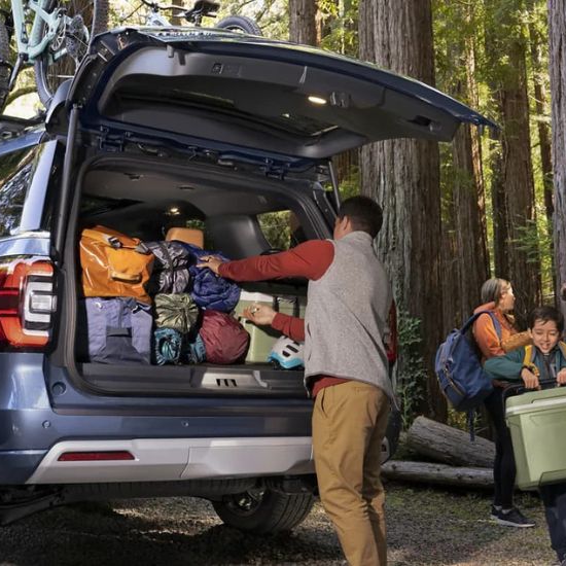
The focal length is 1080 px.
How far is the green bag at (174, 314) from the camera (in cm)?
516.0
